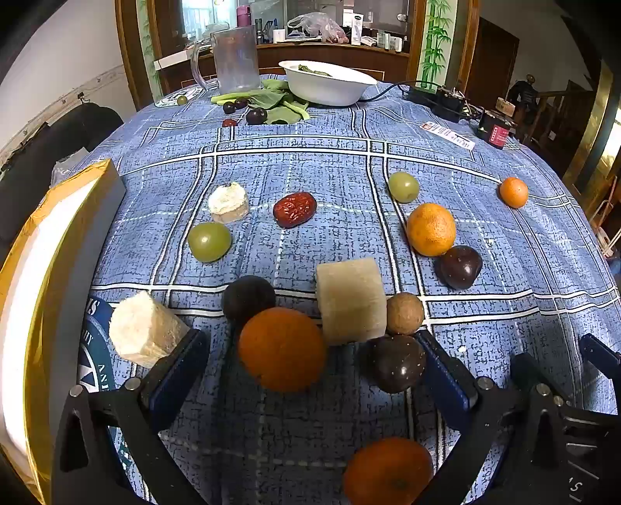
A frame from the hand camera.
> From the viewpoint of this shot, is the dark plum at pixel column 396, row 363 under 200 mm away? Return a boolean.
True
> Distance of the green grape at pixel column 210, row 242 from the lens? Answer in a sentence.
The camera is 129 mm from the green grape at pixel column 210, row 242.
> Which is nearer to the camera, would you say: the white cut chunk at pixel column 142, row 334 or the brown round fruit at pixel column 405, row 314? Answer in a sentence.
The nearer one is the white cut chunk.
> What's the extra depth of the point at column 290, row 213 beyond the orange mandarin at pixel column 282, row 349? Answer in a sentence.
I'd say 65 mm.
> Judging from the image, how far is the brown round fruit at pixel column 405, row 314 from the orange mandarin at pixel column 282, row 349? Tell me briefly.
About 56 mm, straight-line.
